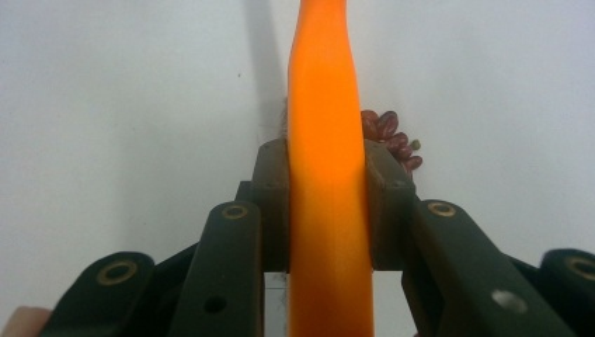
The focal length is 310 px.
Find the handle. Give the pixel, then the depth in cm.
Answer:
(327, 167), 8.2 cm

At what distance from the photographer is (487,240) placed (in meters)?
0.061

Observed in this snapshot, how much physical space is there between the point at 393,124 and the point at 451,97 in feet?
0.135

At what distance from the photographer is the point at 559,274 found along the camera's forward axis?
5.6cm

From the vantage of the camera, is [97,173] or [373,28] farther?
[373,28]

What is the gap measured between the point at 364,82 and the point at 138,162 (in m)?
0.128

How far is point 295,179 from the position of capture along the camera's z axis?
0.084 m

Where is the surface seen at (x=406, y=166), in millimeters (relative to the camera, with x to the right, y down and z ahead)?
(56, -1, 156)

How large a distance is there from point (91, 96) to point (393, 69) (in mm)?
167

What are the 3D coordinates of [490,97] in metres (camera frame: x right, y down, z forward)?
(0.111, -0.040, 0.173)

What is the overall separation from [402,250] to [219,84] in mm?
132

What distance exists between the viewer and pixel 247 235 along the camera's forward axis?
0.064m

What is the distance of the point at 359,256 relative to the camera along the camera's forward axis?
7.8cm

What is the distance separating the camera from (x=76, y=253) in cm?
14.2

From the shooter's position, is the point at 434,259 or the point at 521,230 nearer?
the point at 434,259

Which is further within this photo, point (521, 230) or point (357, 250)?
point (521, 230)

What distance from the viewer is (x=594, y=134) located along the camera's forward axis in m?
0.170

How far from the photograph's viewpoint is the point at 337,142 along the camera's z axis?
81mm
